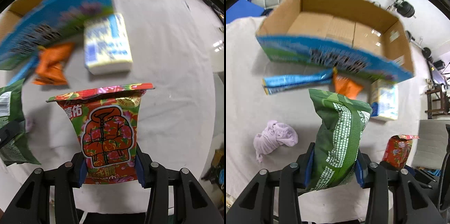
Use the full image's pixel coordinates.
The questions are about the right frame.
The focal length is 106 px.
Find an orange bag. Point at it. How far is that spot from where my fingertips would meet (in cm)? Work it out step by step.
Where the fingertips would meet: at (332, 144), depth ≈ 13.1 cm
Orange bag: at (347, 86), depth ≈ 17.8 cm
Forward = object depth - fingertip depth = 17.8 - 13.1 = 4.7 cm
Right of the fingertips ≈ 2.6 cm
Down from the fingertips ≈ -8.8 cm
Distance = √(forward² + right² + down²) = √(4.7² + 2.6² + (-8.8)²) = 10.3 cm
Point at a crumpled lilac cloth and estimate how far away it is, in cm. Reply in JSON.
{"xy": [274, 137], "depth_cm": 15.0}
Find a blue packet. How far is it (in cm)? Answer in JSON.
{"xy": [295, 82], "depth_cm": 15.5}
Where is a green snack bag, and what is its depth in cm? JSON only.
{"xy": [340, 137], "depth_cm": 8.0}
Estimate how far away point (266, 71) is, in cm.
15.4
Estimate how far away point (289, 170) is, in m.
0.068
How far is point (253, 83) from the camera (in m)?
0.147
